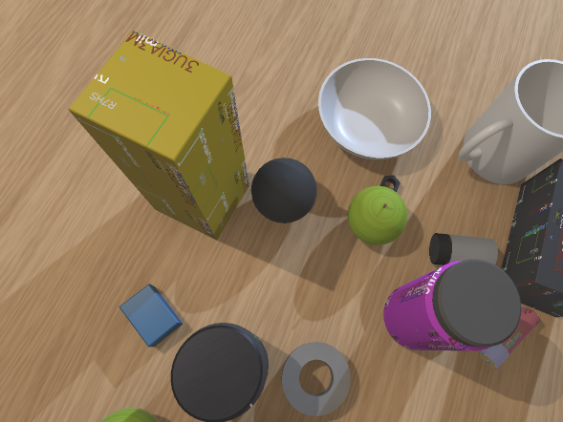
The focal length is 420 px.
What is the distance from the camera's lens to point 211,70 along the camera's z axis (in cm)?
27.6

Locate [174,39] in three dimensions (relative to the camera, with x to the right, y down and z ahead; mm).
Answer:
(-129, -210, 521)

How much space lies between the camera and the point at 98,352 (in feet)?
1.343

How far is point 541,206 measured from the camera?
40.0cm

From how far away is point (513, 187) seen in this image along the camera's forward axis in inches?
18.38

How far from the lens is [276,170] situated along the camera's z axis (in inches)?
15.72

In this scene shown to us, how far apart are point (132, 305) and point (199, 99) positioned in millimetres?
224

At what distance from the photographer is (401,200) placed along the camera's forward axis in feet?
1.344

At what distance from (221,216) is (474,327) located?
0.810ft

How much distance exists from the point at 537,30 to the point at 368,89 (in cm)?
26.9

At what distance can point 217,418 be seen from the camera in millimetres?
300

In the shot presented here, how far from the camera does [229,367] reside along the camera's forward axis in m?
0.310

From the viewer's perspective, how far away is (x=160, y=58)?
0.912 ft

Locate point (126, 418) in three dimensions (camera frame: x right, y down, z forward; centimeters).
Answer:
(-12.4, 16.7, 35.1)

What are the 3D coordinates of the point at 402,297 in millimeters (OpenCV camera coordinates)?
(107, 76, 359)
